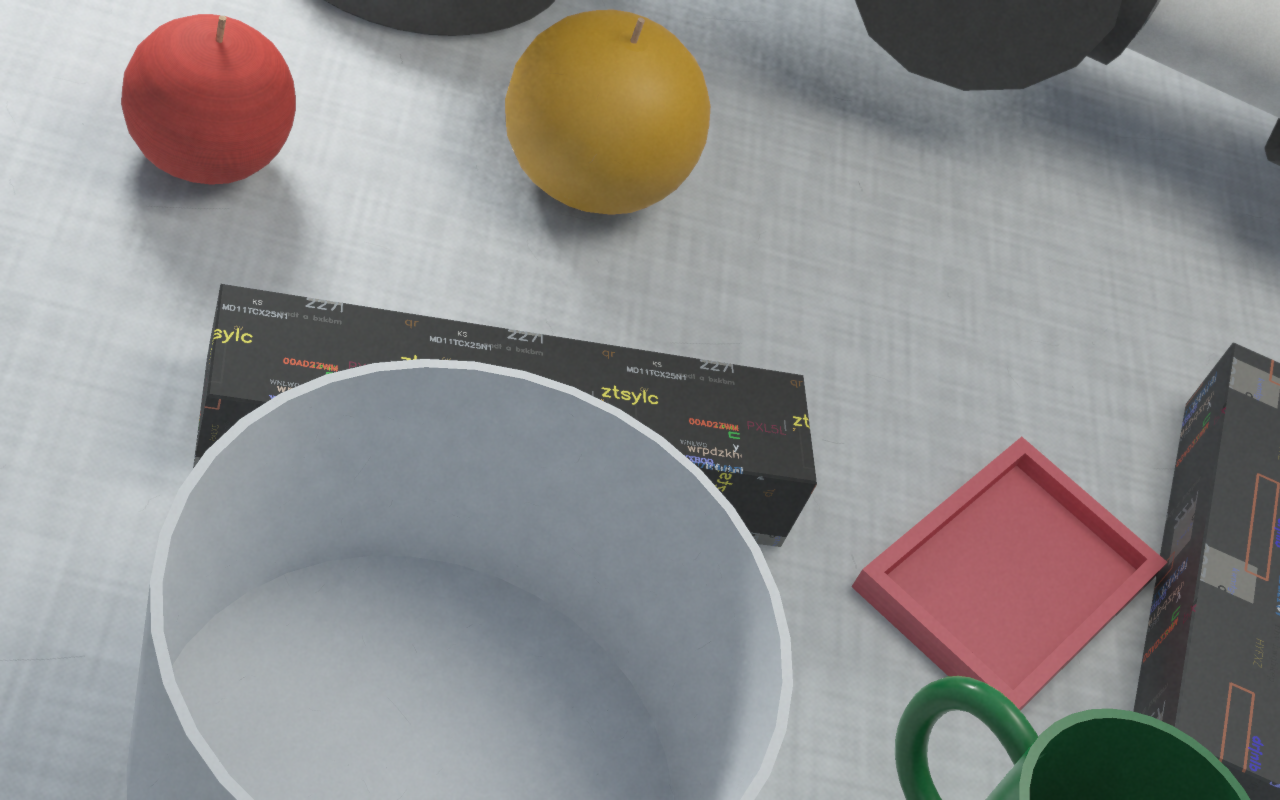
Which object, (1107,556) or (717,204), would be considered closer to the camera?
(1107,556)

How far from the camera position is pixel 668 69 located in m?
0.725

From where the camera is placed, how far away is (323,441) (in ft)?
1.890

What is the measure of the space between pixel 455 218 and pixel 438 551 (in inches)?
6.23

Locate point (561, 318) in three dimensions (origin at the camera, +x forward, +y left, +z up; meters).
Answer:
(0.728, 0.028, 0.030)

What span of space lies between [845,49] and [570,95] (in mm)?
203

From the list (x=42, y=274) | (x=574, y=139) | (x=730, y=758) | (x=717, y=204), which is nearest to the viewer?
(x=730, y=758)

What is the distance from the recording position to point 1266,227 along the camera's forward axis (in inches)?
34.72

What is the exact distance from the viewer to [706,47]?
2.792 ft

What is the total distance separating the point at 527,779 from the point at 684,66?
0.275m

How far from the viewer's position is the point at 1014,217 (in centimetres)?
83.7

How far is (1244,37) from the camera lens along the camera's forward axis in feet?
2.603

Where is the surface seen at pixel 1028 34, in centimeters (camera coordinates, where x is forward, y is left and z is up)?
(78.9, -15.3, 14.4)

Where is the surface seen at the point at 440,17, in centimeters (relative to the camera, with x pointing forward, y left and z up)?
(79.5, 7.9, 15.1)

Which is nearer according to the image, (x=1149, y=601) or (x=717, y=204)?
(x=1149, y=601)

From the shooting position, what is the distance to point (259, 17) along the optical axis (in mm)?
784

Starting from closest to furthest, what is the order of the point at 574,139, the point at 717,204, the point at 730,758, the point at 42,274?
1. the point at 730,758
2. the point at 42,274
3. the point at 574,139
4. the point at 717,204

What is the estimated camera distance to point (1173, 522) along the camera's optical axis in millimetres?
737

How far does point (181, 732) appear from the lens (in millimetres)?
479

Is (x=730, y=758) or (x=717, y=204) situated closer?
(x=730, y=758)

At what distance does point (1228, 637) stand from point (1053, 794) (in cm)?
11.0

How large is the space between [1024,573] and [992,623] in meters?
0.028

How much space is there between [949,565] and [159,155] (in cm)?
30.9
